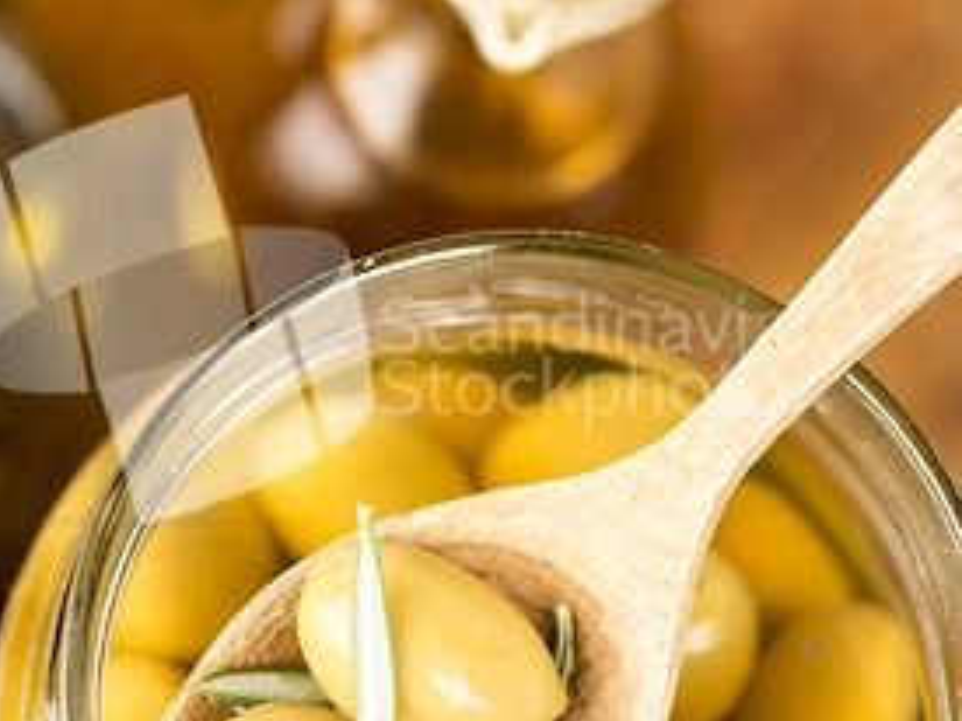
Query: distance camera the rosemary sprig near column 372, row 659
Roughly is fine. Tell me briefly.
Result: Maybe 16 inches.
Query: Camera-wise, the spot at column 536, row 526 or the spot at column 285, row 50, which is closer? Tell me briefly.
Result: It looks like the spot at column 536, row 526 is nearer.
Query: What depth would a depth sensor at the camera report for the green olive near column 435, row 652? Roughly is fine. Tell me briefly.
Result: About 16 inches from the camera.
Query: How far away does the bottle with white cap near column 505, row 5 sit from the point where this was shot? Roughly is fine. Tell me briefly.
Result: Roughly 18 inches from the viewpoint.
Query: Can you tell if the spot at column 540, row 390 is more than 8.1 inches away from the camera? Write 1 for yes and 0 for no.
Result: 1
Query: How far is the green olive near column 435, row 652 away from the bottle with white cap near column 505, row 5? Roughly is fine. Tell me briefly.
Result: Estimated: 4 inches.
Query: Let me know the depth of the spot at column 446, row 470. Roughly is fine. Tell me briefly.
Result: Approximately 17 inches.
